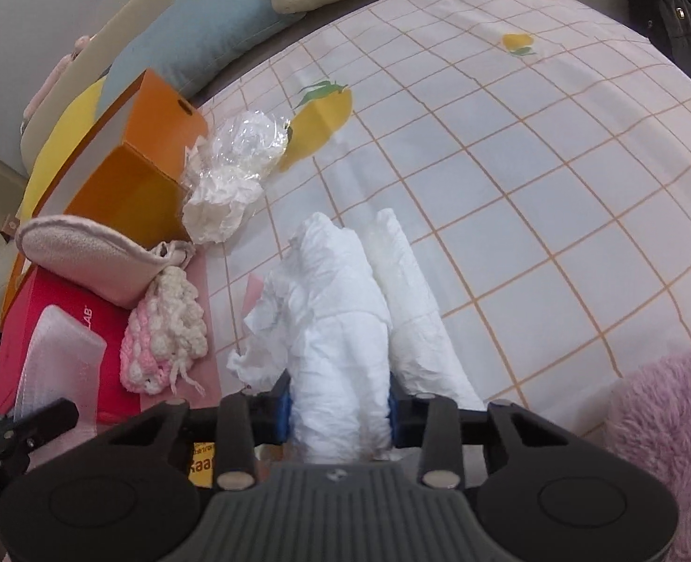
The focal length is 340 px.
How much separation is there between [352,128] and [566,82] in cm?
17.9

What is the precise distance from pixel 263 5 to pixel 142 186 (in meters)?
0.38

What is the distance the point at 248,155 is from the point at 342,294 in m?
0.17

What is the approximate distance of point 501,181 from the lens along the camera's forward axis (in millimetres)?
191

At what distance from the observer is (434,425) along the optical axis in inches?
3.10

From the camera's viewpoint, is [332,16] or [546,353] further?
[332,16]

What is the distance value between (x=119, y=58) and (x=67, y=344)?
77.7 cm

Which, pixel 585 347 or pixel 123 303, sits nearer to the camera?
pixel 585 347

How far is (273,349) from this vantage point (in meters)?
0.14

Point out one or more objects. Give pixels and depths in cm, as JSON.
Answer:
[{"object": "bunched white tissue", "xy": [336, 318], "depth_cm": 11.9}]

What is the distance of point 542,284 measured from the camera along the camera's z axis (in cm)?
15.8

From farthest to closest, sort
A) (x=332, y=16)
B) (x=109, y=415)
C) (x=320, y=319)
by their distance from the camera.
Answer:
(x=332, y=16) > (x=109, y=415) > (x=320, y=319)

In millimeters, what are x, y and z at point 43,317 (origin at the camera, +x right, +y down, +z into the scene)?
(-157, 17, 132)

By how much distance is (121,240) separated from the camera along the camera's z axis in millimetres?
184

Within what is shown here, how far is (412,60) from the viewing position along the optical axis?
0.28 metres

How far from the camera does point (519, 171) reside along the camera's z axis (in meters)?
0.19

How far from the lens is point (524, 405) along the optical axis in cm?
13.8

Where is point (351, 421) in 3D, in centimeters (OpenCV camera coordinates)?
(0.2, 4.3, 10.2)
